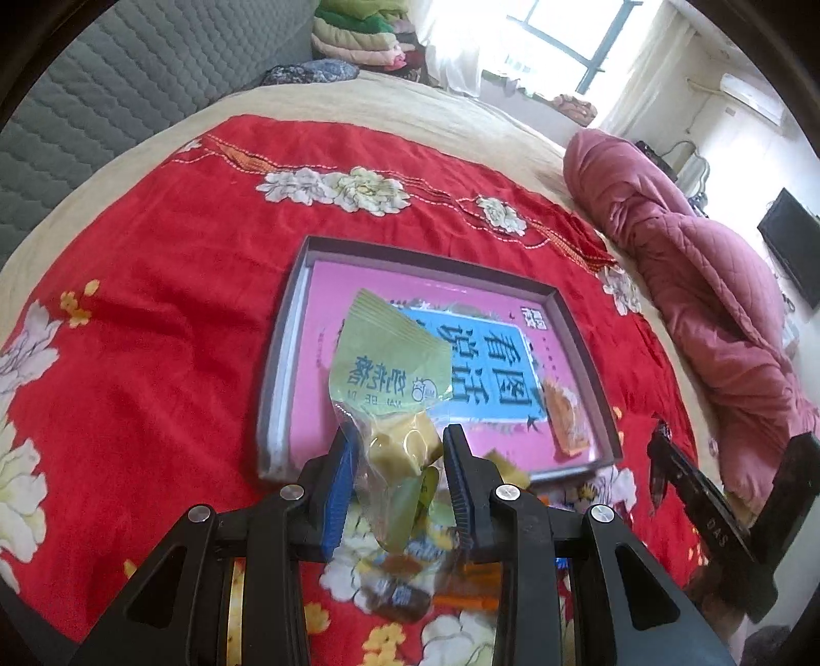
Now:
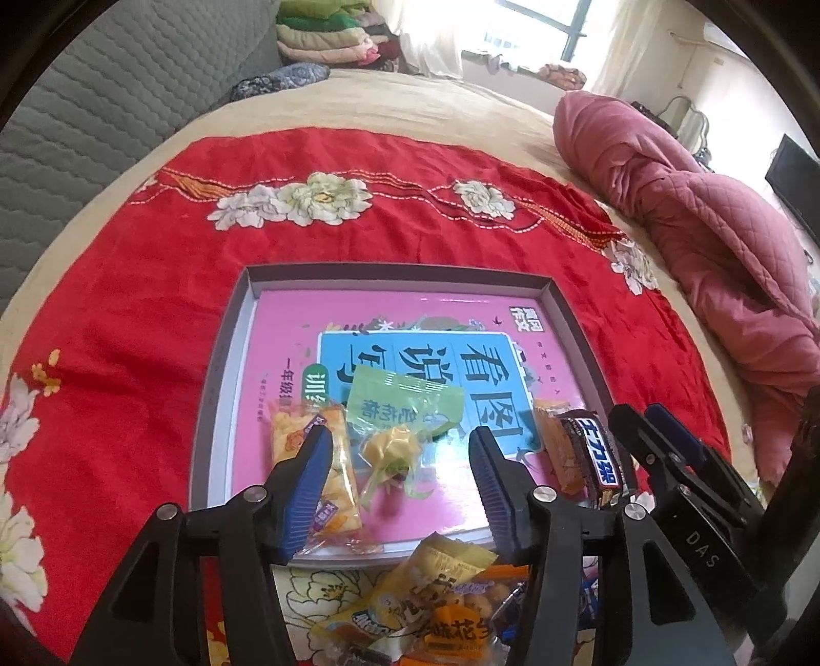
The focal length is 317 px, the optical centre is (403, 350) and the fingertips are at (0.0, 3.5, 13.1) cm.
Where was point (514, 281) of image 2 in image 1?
[526, 286]
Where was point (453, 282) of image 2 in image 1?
[479, 279]
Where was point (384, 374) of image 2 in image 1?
[424, 343]
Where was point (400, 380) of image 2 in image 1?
[437, 350]
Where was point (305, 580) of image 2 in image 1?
[356, 514]
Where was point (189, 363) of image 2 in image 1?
[250, 311]
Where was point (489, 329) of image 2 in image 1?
[505, 321]
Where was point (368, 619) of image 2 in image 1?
[420, 544]
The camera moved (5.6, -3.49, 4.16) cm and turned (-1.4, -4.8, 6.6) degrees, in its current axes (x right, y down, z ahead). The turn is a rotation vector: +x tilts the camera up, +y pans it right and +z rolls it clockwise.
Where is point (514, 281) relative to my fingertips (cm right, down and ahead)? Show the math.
In image 1: (526, 286)
Lens distortion: too large to triangulate
Estimated depth ≈ 30.0 cm
Right of the camera ≈ 11.2 cm
Down from the camera ≈ -7.0 cm
Offset = (right, down, depth) - fingertips = (11.2, -7.0, 30.0) - (0.0, 3.5, 13.1) = (11.2, -10.5, 16.9) cm
Would closing now pinch that exact spot? no
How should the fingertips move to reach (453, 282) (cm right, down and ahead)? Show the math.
In image 1: (479, 279)
Lens distortion: small
Corrected for the turn = (479, 279) rotated by (1.4, 4.8, -6.6) degrees = (499, 259)
Parallax in x = 499 - 453 = 46 px
Pixels from centre = 499 - 403 = 96 px
Depth = (focal length · move right - pixels from centre · move ahead) / parallax = (317 · 5.6 - 96 · 4.16) / 46 = (1775.2 - 399.36) / 46 = 1375.84 / 46 = 29.9 cm
Right of the camera ≈ 4.9 cm
Down from the camera ≈ -6.6 cm
Offset = (right, down, depth) - fingertips = (4.9, -6.6, 29.9) - (0.0, 3.5, 13.1) = (4.9, -10.1, 16.8) cm
Would closing now pinch that exact spot? no
